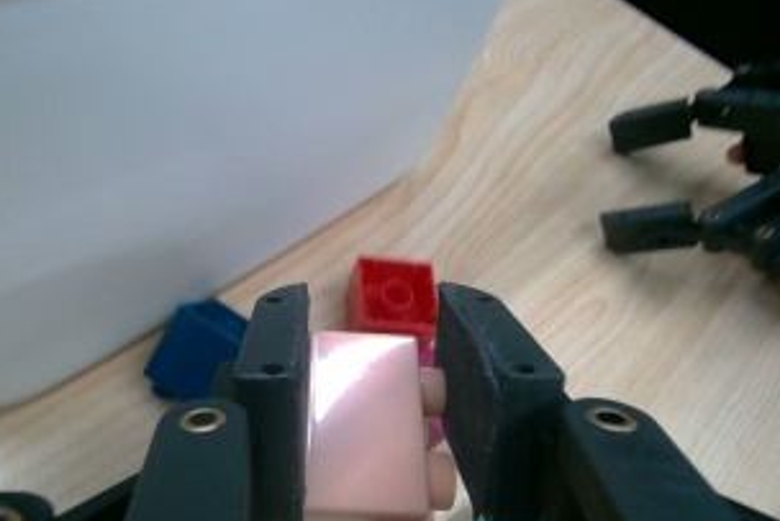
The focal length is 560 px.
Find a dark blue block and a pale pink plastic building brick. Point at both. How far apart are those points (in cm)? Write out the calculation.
Dark blue block: pixel (198, 345), depth ~ 18.6 cm
Pale pink plastic building brick: pixel (381, 481), depth ~ 8.5 cm
Gap across the image ~ 5.1 cm
Depth gap = 18.6 - 8.5 = 10.1 cm
Straight-line distance = sqrt(gap across the image**2 + depth gap**2) = sqrt(5.1**2 + 10.1**2) = 11.3 cm
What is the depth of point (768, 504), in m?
0.23
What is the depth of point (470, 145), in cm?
30.9
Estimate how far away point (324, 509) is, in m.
0.08
